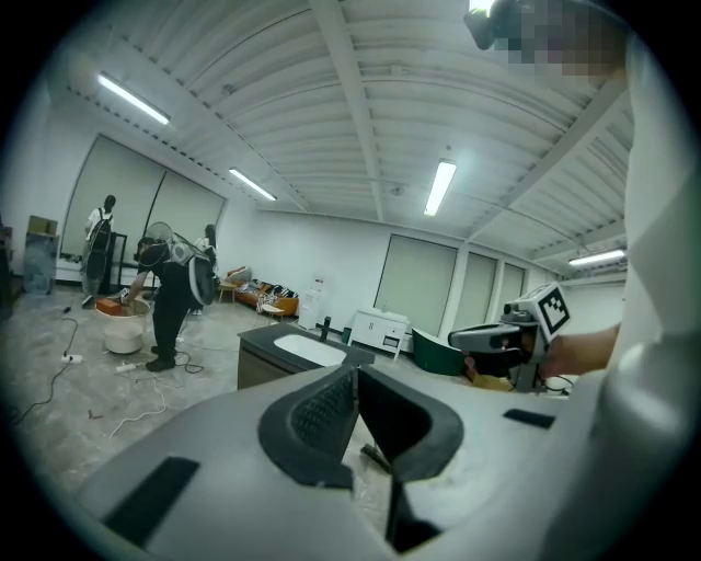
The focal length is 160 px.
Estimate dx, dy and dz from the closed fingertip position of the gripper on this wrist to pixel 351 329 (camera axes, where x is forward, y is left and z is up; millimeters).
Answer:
(3353, 84, -978)

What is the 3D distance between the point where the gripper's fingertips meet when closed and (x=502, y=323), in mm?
267

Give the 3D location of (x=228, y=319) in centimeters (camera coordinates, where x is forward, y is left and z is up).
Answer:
(261.4, 234.5, -71.3)

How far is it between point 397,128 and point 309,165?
1591 millimetres

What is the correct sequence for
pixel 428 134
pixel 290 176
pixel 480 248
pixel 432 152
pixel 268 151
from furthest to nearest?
pixel 480 248 → pixel 290 176 → pixel 268 151 → pixel 432 152 → pixel 428 134

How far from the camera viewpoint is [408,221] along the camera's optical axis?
11.125 feet

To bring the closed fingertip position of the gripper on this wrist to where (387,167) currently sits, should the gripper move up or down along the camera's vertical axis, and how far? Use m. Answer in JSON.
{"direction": "up", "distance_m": 1.659}

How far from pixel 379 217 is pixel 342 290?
181.5 centimetres

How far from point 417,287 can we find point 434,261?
69.9cm

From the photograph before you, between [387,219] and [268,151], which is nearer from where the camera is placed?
[268,151]

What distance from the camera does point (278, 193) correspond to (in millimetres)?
3605

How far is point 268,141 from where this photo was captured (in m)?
1.858

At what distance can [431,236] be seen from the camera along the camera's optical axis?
11.424ft

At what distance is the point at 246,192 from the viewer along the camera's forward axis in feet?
12.491

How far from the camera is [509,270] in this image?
2980 mm

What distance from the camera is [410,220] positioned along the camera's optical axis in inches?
132.96

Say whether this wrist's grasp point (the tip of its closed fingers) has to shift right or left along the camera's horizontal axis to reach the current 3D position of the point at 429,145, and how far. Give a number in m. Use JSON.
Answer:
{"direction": "right", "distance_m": 0.835}

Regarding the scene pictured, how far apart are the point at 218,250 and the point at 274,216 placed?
1815mm

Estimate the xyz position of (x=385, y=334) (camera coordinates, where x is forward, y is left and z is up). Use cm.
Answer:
(306.9, -58.1, -103.0)

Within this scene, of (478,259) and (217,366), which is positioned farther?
(478,259)

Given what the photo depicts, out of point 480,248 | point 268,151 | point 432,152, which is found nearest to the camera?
point 432,152

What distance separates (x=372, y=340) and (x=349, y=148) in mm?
3200

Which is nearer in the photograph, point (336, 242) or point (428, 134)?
point (428, 134)

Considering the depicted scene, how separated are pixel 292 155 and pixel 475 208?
307.1 centimetres

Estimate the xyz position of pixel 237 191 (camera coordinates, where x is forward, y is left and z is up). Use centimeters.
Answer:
(368.2, 323.2, 247.9)

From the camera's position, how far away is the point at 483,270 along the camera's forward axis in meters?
3.168

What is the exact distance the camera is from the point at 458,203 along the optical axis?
232.8 cm
